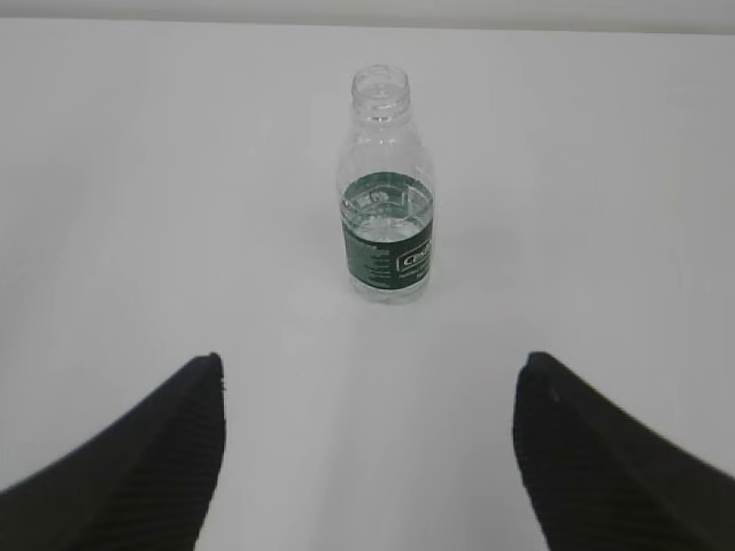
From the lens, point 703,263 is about 15.5 inches away.
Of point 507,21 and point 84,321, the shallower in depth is point 84,321.
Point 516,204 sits 17.3 inches from the camera.
